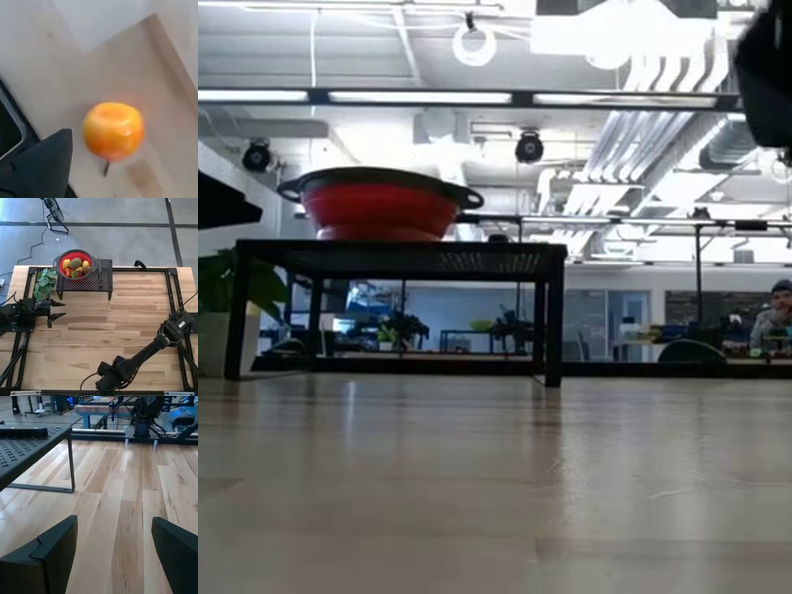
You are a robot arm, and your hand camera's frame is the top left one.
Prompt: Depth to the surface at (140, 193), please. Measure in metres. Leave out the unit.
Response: 0.153

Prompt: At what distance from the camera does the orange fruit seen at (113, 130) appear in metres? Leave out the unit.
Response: 0.118

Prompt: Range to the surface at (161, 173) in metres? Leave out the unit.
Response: 0.147

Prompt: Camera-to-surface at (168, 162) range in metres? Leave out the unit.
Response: 0.144

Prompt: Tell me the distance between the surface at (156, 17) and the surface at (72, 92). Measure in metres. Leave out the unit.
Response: 0.060

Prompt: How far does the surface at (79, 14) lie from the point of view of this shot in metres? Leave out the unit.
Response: 0.133

